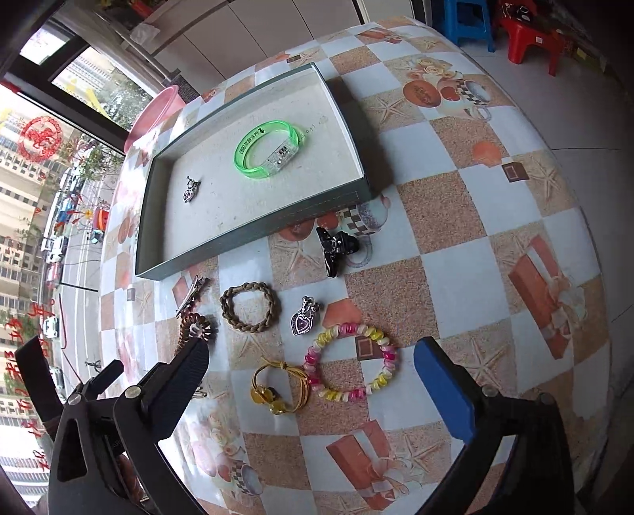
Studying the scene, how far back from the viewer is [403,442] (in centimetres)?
14.8

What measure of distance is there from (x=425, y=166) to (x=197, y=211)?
25.9 centimetres

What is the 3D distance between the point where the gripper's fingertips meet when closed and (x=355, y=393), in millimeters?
75

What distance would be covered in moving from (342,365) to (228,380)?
0.386 feet

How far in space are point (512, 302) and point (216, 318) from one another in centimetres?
27.1

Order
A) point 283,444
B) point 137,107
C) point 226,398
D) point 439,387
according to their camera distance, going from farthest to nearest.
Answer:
point 137,107 → point 226,398 → point 283,444 → point 439,387

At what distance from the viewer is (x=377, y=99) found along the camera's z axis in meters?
0.22

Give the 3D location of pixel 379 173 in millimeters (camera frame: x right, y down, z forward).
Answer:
(63, -88, 203)

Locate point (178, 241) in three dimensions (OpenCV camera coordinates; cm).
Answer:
(-16.9, -3.7, 27.9)

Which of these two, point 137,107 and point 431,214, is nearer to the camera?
point 431,214

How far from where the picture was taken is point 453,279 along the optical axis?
163mm

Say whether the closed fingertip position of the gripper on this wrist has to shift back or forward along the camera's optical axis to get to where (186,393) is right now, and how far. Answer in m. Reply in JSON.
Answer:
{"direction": "back", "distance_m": 0.049}

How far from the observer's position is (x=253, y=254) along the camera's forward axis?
0.23 m

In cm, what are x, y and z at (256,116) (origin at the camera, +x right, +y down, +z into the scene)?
(-7.3, -21.1, 27.9)

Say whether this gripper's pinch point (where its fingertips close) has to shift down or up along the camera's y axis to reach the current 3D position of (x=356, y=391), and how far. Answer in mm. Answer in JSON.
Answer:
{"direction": "down", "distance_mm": 55}

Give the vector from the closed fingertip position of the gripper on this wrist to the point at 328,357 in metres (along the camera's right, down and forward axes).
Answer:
(0.013, 0.033, 0.057)

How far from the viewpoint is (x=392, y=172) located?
0.20 meters

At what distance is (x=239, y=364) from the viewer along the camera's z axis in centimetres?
21.4

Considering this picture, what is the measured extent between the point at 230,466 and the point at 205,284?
0.21 meters

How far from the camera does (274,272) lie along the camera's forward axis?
0.724ft

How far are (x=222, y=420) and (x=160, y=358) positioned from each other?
0.12m

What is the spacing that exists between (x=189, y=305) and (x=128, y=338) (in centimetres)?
16.4

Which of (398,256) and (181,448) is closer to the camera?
(398,256)

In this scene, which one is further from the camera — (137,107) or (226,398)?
(137,107)

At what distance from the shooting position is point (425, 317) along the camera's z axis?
0.17 m

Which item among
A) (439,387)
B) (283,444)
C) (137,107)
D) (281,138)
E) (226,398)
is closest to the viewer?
(439,387)

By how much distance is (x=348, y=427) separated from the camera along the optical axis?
0.549 ft
